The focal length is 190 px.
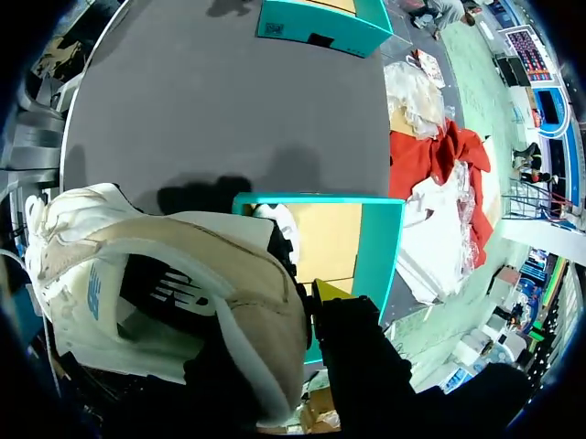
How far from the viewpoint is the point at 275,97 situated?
374mm

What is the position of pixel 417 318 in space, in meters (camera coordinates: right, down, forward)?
(1.488, 1.319, 1.761)

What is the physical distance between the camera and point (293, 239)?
0.37 meters

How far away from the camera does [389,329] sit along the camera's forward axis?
5.429 ft

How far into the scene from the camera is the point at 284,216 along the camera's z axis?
355 millimetres

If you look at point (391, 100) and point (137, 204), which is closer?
point (137, 204)

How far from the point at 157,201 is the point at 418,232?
1.74 meters

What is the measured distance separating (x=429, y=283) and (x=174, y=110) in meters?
2.39

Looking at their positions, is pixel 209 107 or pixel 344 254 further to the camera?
pixel 344 254

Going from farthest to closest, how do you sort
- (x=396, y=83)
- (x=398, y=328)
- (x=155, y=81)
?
(x=398, y=328) > (x=396, y=83) > (x=155, y=81)

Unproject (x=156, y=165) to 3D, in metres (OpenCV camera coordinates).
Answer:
(-0.305, -0.099, 0.338)

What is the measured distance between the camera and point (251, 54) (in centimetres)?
34.1

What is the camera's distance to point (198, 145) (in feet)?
1.17

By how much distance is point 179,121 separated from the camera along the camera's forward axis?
33.4 cm

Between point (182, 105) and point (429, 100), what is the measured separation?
170.0 cm

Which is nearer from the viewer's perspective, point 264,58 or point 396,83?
point 264,58

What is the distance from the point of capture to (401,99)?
1134 mm

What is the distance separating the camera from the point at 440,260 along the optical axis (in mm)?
1548

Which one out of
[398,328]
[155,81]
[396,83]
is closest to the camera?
[155,81]

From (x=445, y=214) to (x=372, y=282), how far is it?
63.70 inches

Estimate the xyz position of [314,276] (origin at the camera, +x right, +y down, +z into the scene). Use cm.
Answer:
(4.7, 15.9, 45.1)

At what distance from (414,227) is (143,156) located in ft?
5.66

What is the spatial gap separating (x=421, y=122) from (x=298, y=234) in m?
1.49
